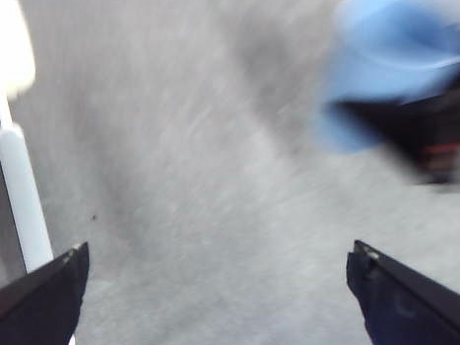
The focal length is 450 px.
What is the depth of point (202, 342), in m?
0.348
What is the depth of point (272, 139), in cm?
46.0
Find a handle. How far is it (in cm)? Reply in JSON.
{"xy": [32, 231], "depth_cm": 31.5}
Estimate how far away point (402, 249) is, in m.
0.471
